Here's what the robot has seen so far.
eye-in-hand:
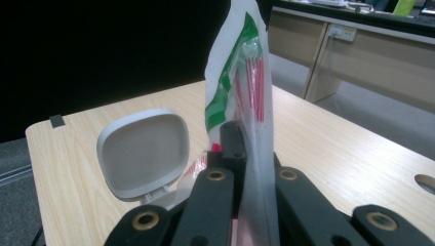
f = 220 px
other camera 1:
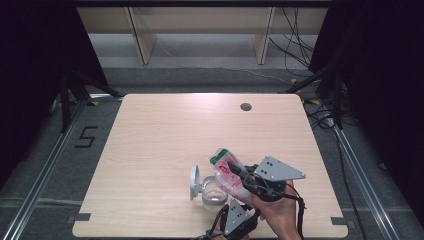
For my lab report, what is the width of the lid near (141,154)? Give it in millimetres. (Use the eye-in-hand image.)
75
